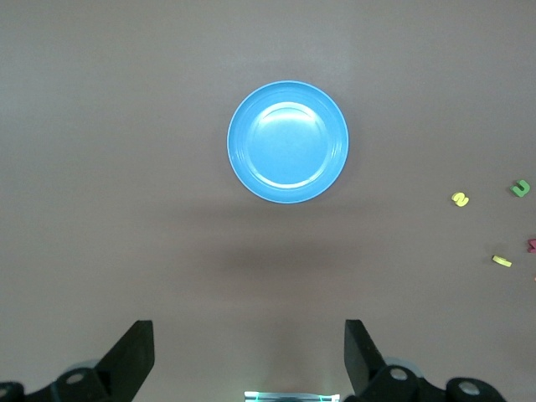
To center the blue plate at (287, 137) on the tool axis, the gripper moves 3.8 centimeters right and 14.0 centimeters up.
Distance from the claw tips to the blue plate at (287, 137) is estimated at 41.9 centimeters.
